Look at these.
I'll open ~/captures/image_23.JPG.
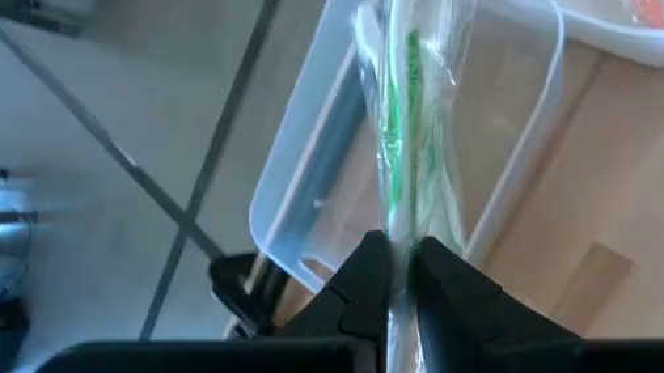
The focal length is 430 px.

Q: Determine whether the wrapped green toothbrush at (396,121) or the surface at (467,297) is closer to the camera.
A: the surface at (467,297)
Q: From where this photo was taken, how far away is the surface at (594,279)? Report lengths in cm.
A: 23.7 cm
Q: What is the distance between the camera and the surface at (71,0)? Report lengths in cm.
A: 249.1 cm
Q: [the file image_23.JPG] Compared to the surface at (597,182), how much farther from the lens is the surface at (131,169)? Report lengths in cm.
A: 183.9 cm
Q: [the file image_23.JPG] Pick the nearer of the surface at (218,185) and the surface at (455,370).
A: the surface at (455,370)
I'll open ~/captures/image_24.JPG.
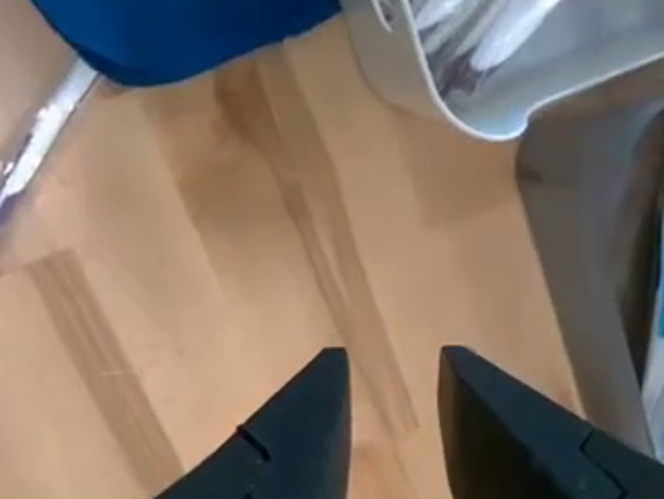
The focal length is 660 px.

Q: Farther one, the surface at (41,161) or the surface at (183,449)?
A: the surface at (183,449)
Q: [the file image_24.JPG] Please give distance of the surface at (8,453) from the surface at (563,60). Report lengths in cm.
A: 26.9 cm
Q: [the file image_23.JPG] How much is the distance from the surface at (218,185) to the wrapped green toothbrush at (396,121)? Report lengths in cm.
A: 167.0 cm
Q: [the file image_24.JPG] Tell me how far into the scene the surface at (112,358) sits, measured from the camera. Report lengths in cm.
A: 25.7 cm
